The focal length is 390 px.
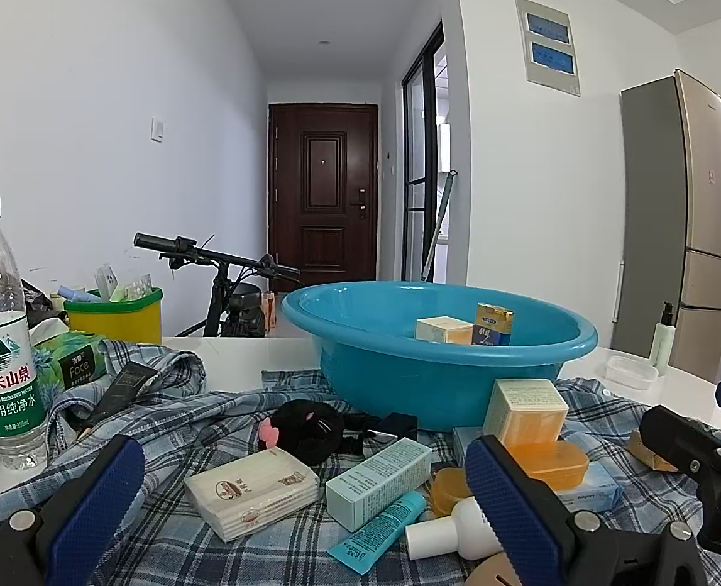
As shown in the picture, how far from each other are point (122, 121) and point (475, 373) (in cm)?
120.8

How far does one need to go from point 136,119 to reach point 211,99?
37.19 inches

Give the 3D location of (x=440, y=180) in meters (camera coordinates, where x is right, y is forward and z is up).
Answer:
(0.562, 2.533, 0.766)

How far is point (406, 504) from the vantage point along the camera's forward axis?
0.709ft

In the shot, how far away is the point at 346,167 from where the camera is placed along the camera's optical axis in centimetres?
412.0

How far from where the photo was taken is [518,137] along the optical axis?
1.568 meters

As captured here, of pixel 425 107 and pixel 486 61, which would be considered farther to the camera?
pixel 425 107

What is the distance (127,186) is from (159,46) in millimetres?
615

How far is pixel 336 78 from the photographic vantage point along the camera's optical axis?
3793 mm

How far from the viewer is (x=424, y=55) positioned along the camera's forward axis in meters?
2.359

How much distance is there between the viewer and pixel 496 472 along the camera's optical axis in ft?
0.297

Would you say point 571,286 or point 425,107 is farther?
point 425,107

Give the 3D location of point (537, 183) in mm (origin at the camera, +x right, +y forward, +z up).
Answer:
(834, 1618, 512)

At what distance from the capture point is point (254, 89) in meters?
3.063

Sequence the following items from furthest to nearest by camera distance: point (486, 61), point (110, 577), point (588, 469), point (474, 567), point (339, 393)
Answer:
point (486, 61) > point (339, 393) > point (588, 469) > point (474, 567) > point (110, 577)

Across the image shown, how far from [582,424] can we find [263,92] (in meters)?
4.027

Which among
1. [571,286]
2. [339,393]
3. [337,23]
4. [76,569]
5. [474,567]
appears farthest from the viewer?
[337,23]

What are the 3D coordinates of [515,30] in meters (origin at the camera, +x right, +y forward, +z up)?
(0.795, 1.449, 1.273)

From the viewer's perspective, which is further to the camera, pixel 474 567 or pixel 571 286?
pixel 571 286

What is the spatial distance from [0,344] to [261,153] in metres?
3.767

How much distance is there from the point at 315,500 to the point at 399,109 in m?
3.528

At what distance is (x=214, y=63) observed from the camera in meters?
1.802

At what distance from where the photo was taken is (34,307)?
45.9 centimetres
